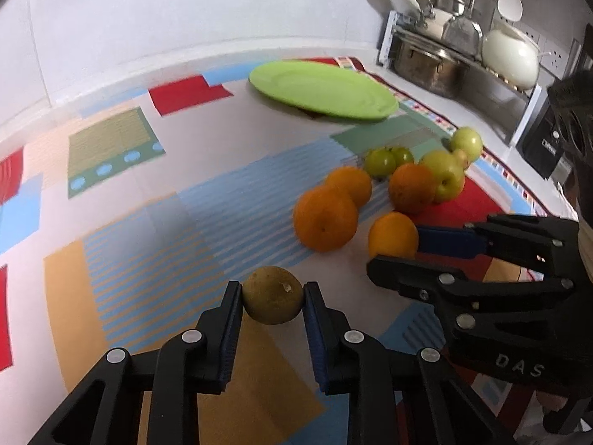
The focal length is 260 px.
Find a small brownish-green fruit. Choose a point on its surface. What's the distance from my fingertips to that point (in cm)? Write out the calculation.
Where the fingertips would meet: at (271, 289), depth ≈ 13.1 cm
Small brownish-green fruit: at (272, 294), depth ≈ 10.4 cm
Forward = object depth - fingertip depth = 10.4 - 13.1 = -2.7 cm
Right of the fingertips ≈ 0.0 cm
Down from the fingertips ≈ -0.5 cm
Total distance = √(forward² + right² + down²) = √((-2.7)² + 0.0² + (-0.5)²) = 2.7 cm
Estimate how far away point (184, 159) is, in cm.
22.0
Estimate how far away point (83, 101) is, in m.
0.26
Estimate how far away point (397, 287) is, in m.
0.12
